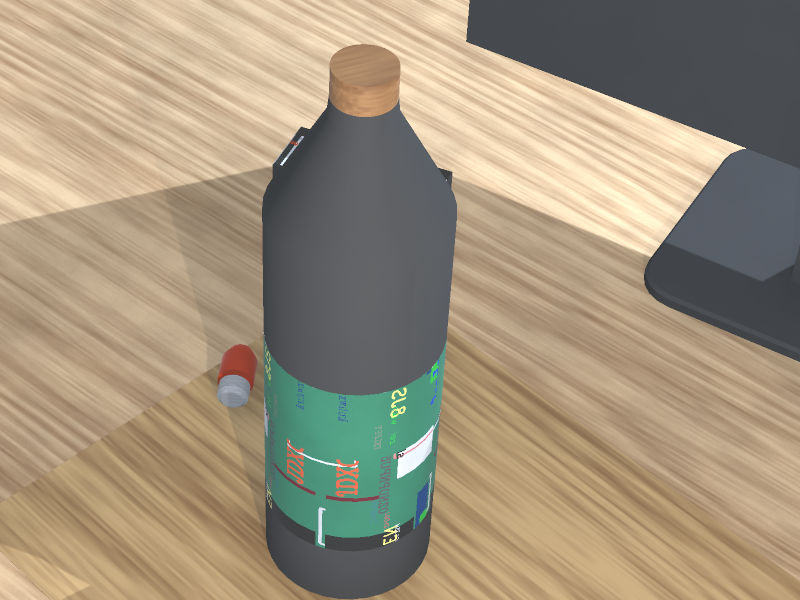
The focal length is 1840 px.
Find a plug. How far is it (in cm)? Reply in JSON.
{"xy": [236, 375], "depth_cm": 104.3}
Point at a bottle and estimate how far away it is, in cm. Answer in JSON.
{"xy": [354, 338], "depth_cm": 82.5}
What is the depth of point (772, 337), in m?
1.098
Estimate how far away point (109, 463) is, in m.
1.017
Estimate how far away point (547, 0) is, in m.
1.138
